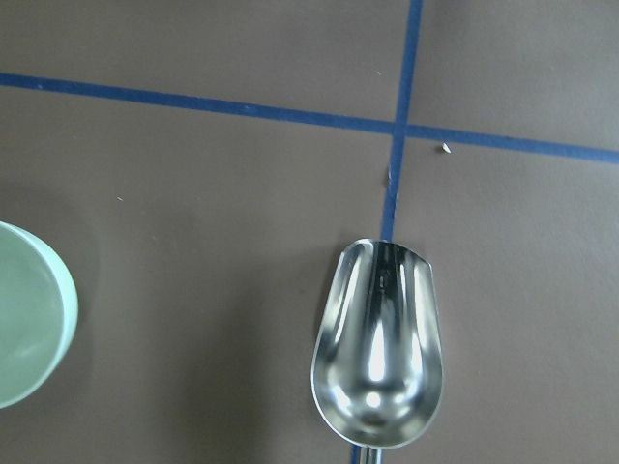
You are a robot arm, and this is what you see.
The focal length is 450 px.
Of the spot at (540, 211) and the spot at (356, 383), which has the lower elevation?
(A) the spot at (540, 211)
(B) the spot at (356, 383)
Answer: A
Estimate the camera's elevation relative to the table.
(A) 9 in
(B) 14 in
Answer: B
